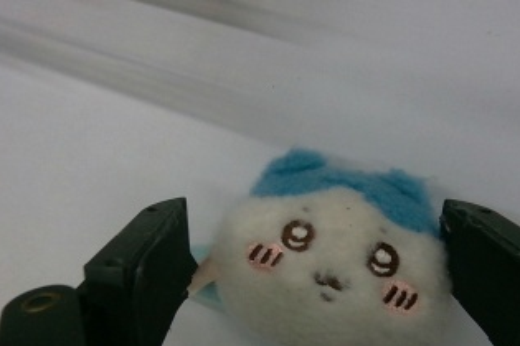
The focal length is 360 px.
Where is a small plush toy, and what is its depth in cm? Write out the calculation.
Pixel: (324, 262)
Endpoints: (234, 209), (448, 306)
Apparent span = sqrt((448 - 234)^2 + (306 - 209)^2) = 235 px
Real span ≈ 5.8 cm
Depth = focal length * real span / apparent span = 360 * 5.8 / 235 = 8.9 cm
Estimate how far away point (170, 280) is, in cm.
7.9
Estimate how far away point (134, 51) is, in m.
0.15
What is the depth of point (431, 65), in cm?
12.9
